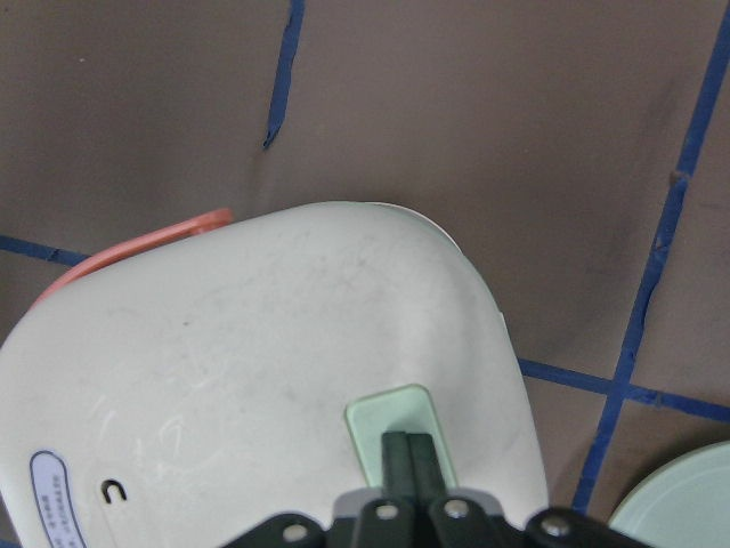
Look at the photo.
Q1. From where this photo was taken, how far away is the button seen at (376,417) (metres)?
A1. 0.156 m.

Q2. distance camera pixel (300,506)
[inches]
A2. 6.4 in.

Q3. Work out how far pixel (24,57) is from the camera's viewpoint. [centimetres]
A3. 34.5 cm.

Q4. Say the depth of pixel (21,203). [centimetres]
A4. 36.1 cm.

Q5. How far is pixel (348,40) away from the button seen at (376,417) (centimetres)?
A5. 24.5 cm.

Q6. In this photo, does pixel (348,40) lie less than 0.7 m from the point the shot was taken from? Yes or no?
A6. Yes.

